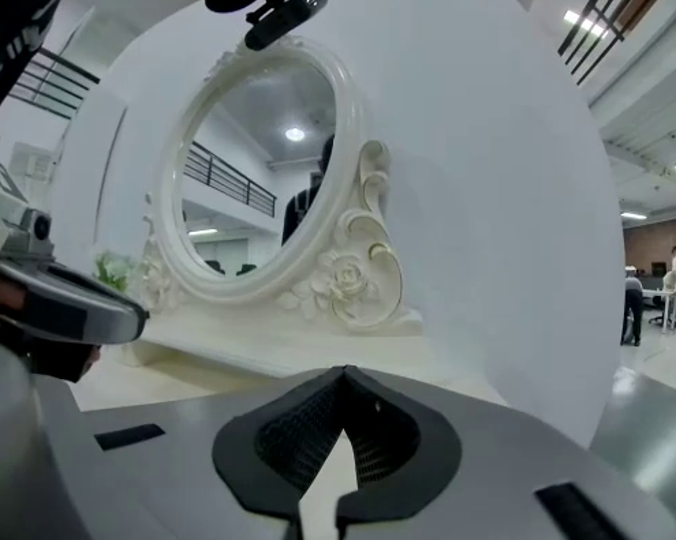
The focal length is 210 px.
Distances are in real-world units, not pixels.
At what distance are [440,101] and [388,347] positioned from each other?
1.436ft

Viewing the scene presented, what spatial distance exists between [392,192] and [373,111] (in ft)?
0.546

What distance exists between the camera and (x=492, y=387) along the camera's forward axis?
26.8cm

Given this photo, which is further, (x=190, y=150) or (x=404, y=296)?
(x=190, y=150)

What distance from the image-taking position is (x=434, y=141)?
0.298m

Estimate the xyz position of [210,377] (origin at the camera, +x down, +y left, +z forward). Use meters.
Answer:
(0.201, 0.238, 0.327)

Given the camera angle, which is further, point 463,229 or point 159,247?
point 159,247

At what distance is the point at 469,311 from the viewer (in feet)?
0.956

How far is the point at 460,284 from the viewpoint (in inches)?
11.56

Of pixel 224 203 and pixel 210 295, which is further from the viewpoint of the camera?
pixel 224 203

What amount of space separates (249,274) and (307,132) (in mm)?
303

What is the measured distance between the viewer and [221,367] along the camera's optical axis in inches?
14.03

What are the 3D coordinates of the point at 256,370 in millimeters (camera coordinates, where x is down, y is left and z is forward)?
(114, 93, 213)

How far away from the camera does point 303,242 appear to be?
324 mm

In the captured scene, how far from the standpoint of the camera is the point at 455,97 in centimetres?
29.0

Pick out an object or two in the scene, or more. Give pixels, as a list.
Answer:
- oval carved mirror [261,165]

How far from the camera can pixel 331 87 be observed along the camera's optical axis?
0.342 m

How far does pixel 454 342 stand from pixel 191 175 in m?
0.698
